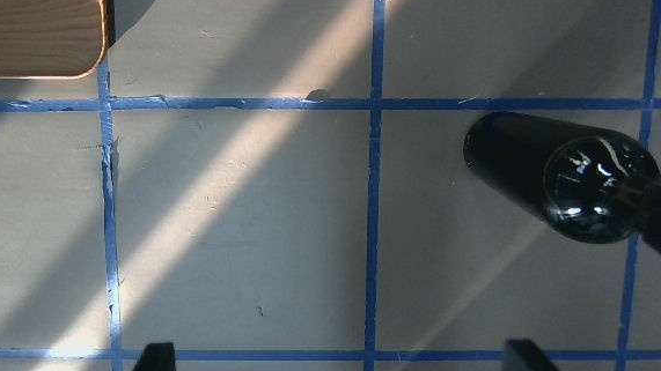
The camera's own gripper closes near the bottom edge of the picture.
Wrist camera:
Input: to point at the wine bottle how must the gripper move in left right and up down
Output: 16 cm to the right, 3 cm up.
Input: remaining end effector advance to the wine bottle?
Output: 15 cm.
